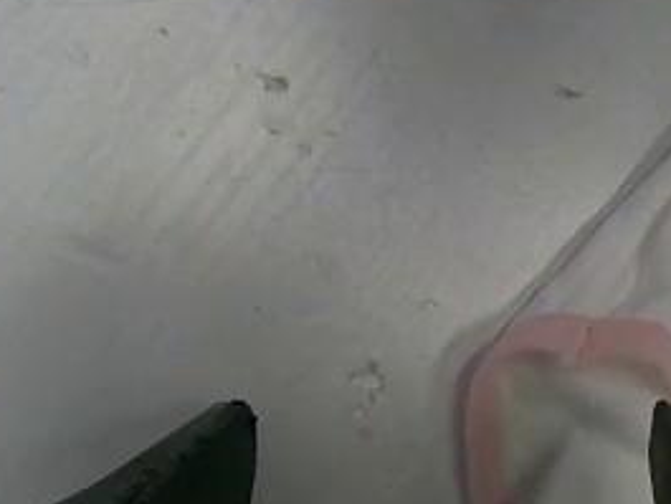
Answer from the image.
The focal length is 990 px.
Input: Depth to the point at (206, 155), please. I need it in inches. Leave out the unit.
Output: 6.2
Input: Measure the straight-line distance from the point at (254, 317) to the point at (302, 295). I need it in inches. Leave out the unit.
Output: 0.3
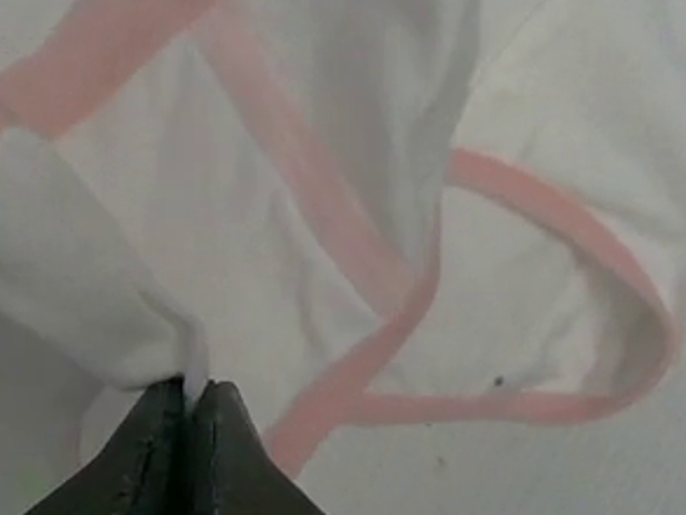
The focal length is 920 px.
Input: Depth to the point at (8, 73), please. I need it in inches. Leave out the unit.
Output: 6.8
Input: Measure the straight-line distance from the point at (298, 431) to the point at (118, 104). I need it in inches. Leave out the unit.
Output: 3.2
